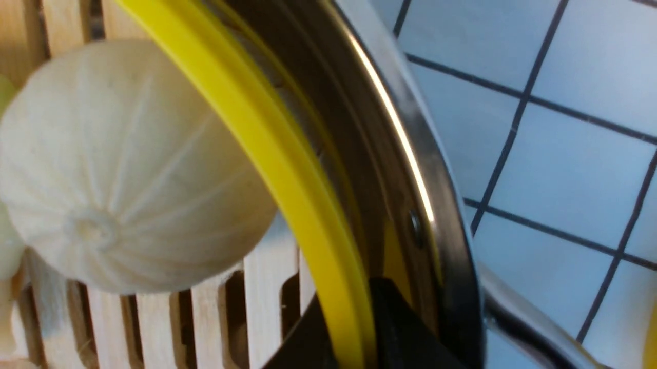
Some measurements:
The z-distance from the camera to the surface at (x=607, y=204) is 15.1 cm.
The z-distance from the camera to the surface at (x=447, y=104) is 15.2 cm.
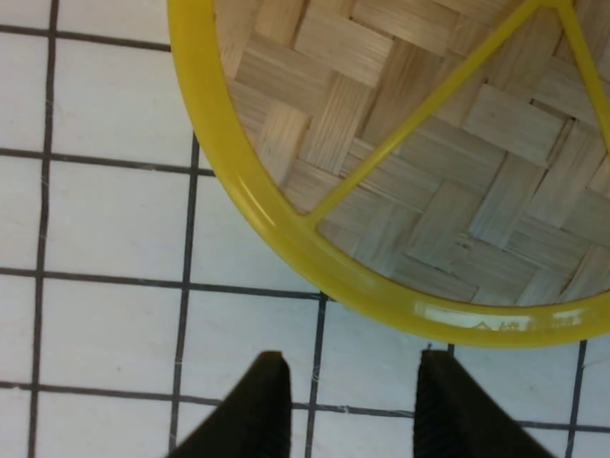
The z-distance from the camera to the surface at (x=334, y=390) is 22.3 cm.
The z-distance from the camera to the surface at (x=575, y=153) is 18.5 cm.
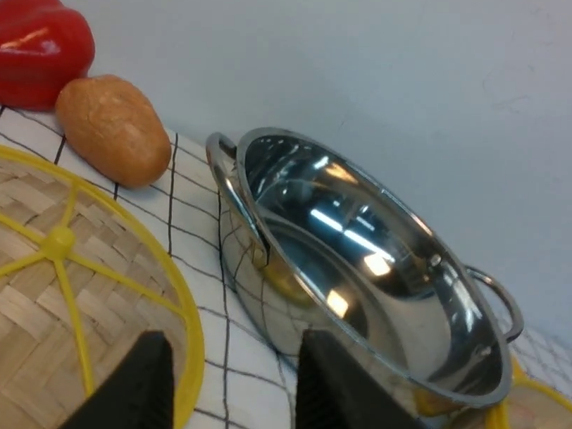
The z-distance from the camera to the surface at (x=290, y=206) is 57.6 cm.
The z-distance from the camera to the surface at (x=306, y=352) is 10.7 cm.
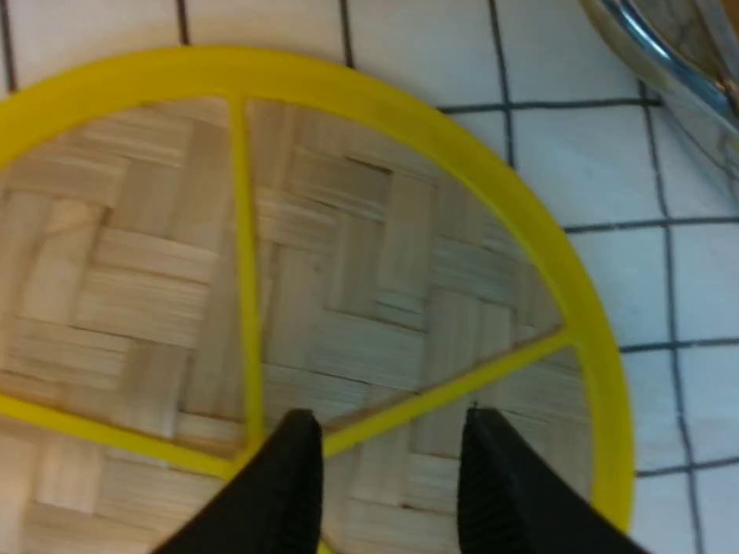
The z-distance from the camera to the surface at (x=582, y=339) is 19.8 cm.
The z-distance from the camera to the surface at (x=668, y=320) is 22.4 cm.
